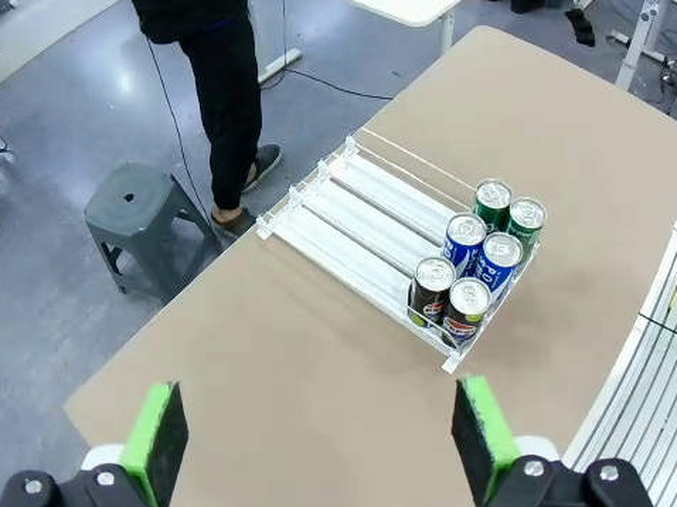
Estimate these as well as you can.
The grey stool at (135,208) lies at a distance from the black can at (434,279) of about 111.9 centimeters.
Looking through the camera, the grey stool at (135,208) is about 147.9 centimeters away.
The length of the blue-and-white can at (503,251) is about 6.7 centimeters.
